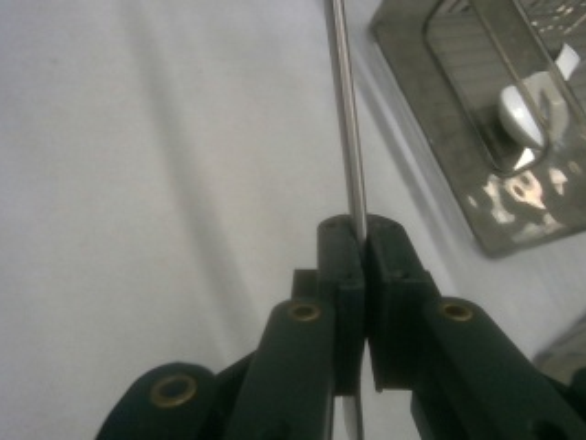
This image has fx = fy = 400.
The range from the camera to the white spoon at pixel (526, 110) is 15.4 cm.
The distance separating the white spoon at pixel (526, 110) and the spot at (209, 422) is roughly 16.2 cm.
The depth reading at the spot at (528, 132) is 15.3 cm.
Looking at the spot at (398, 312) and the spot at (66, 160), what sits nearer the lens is the spot at (398, 312).
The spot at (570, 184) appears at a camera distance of 14.3 cm.
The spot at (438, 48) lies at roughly 18.2 cm from the camera.
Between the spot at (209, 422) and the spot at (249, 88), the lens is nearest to the spot at (209, 422).
